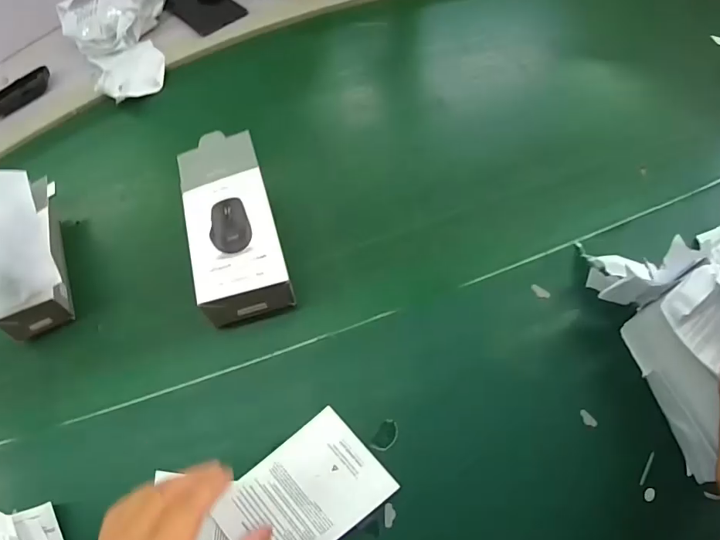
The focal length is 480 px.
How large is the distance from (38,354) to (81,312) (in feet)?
0.21

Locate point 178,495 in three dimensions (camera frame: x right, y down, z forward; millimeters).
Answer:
(-95, 123, 224)

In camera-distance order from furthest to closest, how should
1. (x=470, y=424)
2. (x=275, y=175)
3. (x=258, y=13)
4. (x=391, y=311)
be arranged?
1. (x=258, y=13)
2. (x=275, y=175)
3. (x=391, y=311)
4. (x=470, y=424)

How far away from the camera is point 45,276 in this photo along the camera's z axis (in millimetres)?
341

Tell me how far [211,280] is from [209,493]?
0.16 metres

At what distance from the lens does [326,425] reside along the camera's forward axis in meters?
0.33

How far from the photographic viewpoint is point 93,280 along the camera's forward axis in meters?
0.41

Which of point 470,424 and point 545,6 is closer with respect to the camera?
point 470,424

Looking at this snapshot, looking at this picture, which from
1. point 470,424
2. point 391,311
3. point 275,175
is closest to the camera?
point 470,424

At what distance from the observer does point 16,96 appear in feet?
1.74

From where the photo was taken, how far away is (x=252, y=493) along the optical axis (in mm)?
308

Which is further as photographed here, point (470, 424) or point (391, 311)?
point (391, 311)

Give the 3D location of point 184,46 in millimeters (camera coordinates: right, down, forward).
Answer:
(-205, -292, 529)

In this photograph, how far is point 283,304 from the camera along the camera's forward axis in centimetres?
37.7

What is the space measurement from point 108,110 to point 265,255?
339mm

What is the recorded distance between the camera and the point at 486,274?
38.6 centimetres

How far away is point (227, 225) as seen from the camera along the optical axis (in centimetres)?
36.4

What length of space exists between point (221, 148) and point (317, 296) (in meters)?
0.16

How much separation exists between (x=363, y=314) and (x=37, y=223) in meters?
0.30

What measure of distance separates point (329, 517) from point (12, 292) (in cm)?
32.2

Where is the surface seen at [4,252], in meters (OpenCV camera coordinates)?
(-0.301, -0.024, 0.326)

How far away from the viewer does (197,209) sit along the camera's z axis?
1.223ft

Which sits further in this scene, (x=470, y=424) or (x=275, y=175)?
(x=275, y=175)
